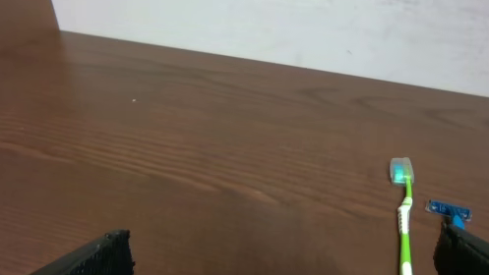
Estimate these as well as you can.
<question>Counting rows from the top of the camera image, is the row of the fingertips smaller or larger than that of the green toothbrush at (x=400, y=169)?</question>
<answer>larger</answer>
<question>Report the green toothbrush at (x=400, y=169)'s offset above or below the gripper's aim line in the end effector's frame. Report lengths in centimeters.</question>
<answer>down by 12.5</answer>
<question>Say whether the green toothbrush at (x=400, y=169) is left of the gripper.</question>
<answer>no</answer>
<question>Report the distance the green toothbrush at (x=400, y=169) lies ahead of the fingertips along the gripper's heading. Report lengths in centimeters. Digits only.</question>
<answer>23.4</answer>
